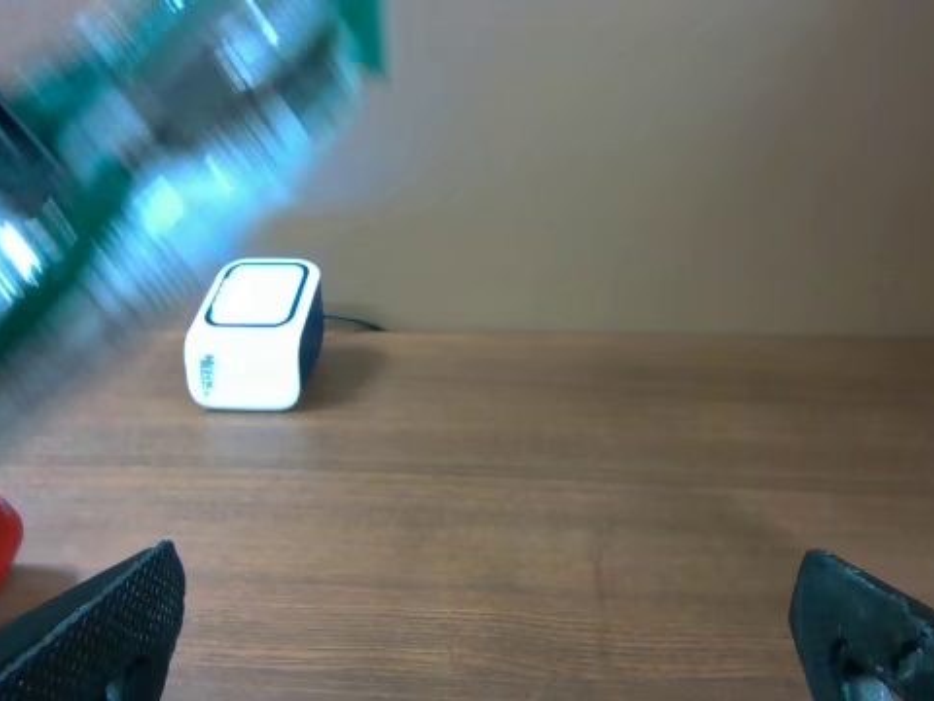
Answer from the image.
### Is the small white box at (257, 328) left or right of the gripper, and by how much?
[1] right 181 mm
[2] left 181 mm
[2] left 181 mm

### Is the small white box at (257, 328) beyond where the jaws end up after a 200 mm advance along their pointing direction?
[1] No
[2] Yes
[2] Yes

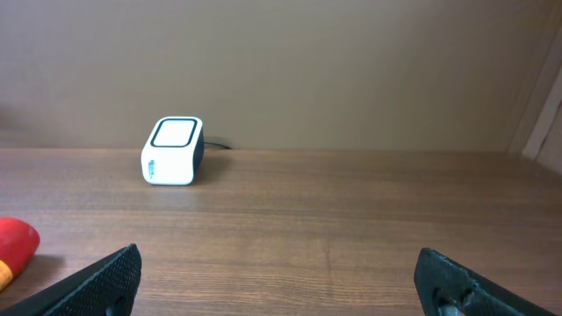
### Is the small white box at (174, 147) left or right of the gripper, and by how much?
[1] right 181 mm
[2] left 181 mm
[2] left 181 mm

### Is the small white box at (174, 147) beyond where the jaws end up after a 600 mm advance along their pointing direction?
[1] No
[2] Yes
[1] No

